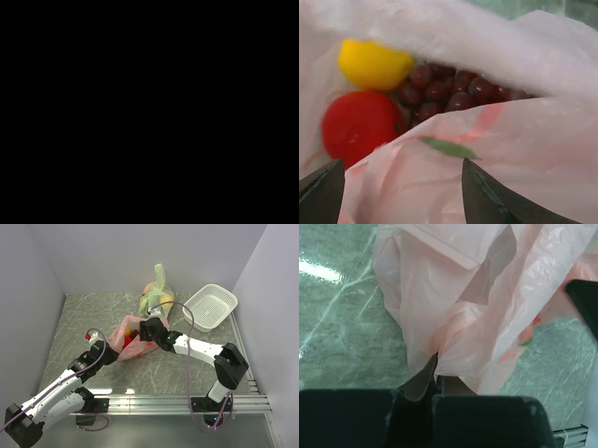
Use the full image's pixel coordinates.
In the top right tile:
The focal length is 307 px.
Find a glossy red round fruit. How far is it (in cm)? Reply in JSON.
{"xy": [360, 127], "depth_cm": 25.3}
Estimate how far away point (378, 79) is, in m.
0.28
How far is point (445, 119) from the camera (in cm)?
17.7
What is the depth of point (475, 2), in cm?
33.2
